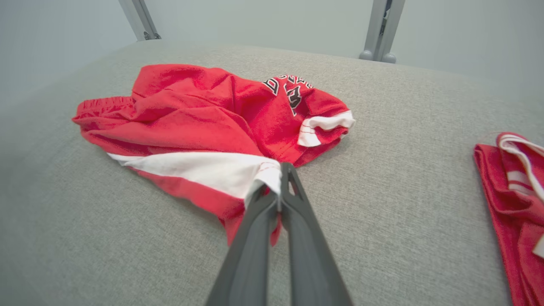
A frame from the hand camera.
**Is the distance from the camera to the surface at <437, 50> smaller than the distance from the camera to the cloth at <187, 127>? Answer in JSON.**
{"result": false}

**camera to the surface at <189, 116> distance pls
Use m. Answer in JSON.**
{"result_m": 0.172}

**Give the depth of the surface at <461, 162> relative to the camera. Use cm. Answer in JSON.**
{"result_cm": 18.9}

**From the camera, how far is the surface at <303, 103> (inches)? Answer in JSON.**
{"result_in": 7.7}

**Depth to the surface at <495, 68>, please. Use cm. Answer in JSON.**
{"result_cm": 53.1}

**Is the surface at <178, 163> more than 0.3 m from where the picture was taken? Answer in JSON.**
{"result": false}

